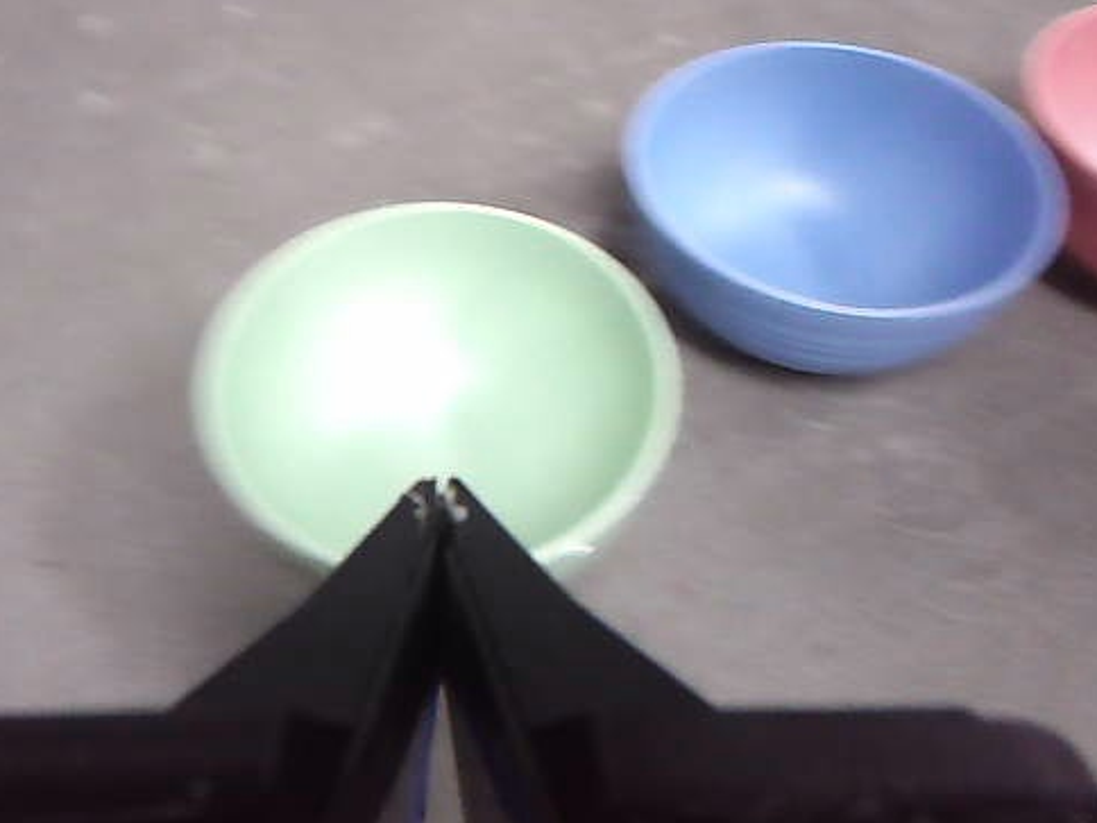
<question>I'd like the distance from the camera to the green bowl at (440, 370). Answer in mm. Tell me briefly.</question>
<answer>In this image, the depth of the green bowl at (440, 370) is roughly 396 mm.</answer>
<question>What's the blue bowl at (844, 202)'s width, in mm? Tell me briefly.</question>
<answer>Side to side, the width of the blue bowl at (844, 202) is about 149 mm.</answer>
